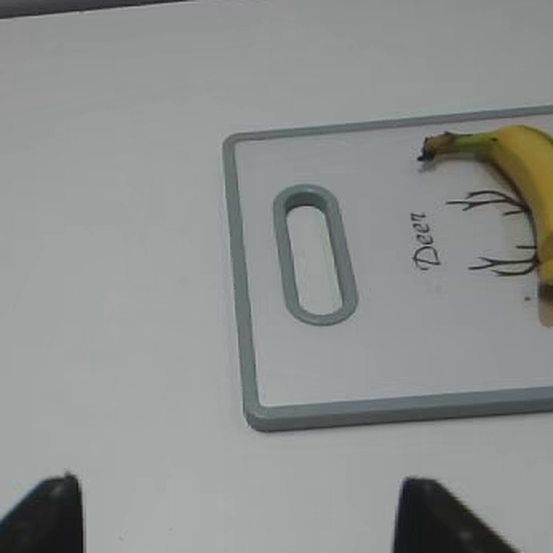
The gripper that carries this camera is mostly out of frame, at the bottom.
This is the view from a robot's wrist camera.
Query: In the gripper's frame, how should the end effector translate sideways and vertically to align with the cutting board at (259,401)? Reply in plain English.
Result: The alignment correction needed for the cutting board at (259,401) in the gripper's frame is 1.5 cm to the right and 10.2 cm down.
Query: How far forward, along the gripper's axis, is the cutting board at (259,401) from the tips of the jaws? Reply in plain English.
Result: Projected onto the approach axis, the distance from the fingertips to the cutting board at (259,401) comes to 25.9 cm.
